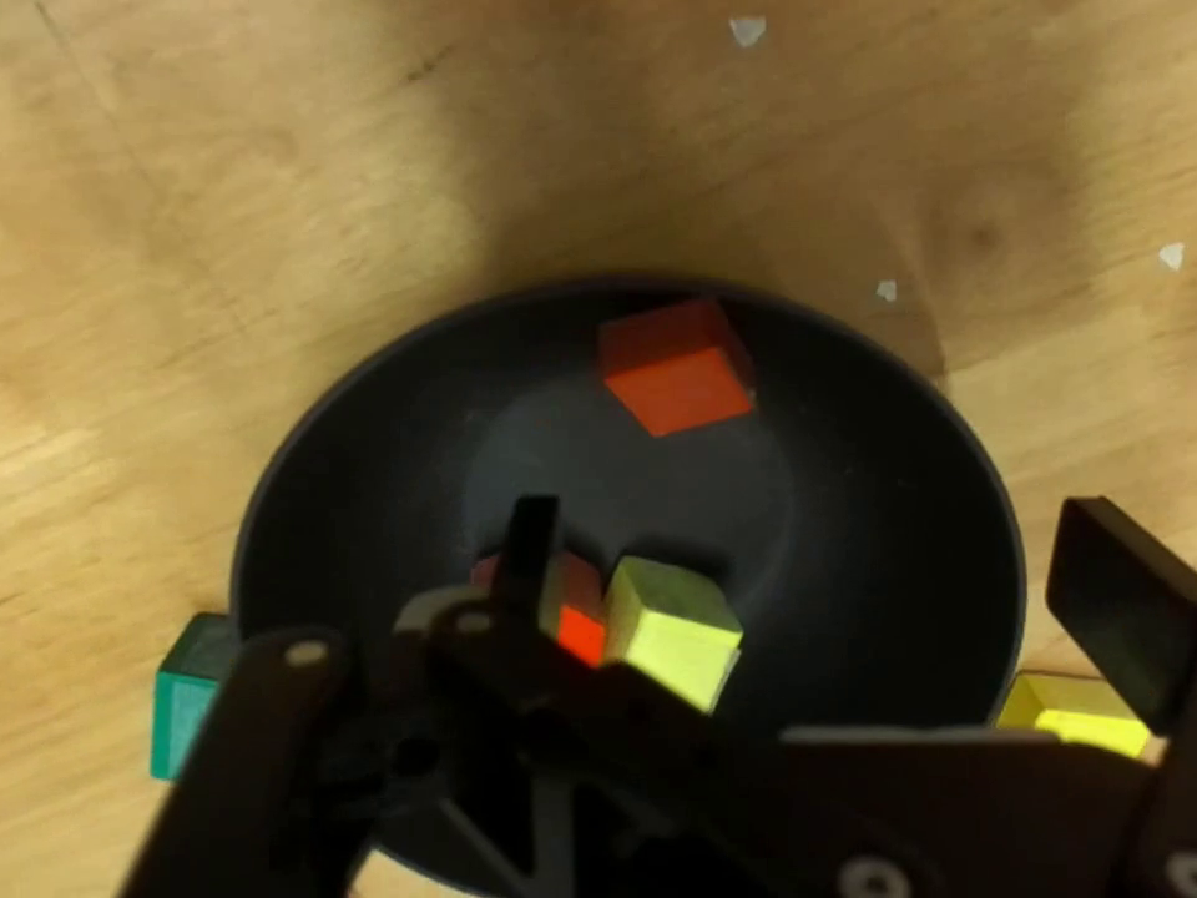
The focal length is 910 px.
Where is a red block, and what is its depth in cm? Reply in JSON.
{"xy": [677, 369], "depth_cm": 20.1}
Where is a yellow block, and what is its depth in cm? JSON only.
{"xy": [673, 630], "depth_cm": 23.2}
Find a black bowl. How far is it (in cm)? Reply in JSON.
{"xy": [624, 479], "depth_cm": 25.2}
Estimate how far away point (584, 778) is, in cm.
8.9
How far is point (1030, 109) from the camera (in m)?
0.217
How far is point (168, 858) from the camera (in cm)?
7.7
